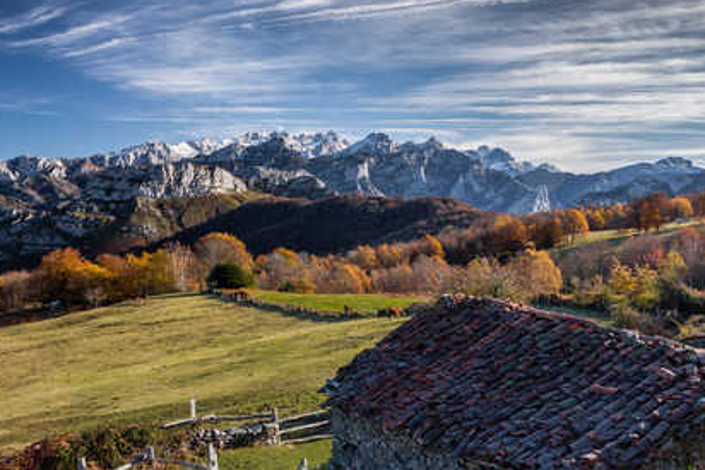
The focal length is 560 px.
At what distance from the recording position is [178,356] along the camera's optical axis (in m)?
42.2

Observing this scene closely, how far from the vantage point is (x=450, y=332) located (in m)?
13.1

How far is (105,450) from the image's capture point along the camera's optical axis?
64.2 ft

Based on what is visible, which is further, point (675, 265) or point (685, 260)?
point (685, 260)

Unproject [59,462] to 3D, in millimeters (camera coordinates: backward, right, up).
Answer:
(-18887, -9211, -7218)

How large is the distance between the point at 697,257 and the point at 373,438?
69.0 metres

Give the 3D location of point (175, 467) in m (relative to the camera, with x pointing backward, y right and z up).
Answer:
(-18.84, -5.63, -7.51)

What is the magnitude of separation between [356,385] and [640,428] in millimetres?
6630

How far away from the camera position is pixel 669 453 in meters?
7.95

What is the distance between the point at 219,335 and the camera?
4784cm

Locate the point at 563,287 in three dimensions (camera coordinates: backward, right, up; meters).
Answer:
(-68.74, 26.70, -6.77)

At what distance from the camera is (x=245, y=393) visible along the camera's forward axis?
2920 centimetres

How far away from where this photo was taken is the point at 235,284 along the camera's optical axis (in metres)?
72.7

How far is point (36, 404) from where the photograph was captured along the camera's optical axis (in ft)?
108

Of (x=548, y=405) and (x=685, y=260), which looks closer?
(x=548, y=405)

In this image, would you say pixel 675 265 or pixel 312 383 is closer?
pixel 312 383

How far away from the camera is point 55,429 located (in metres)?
26.3

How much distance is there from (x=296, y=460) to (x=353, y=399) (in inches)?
386

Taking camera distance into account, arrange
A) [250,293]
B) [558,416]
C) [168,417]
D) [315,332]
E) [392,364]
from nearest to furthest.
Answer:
[558,416], [392,364], [168,417], [315,332], [250,293]

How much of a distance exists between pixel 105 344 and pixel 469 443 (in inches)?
1815

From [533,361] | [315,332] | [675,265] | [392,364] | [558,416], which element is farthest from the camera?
[675,265]

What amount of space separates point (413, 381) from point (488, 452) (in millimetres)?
3292

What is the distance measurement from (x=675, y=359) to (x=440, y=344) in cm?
514
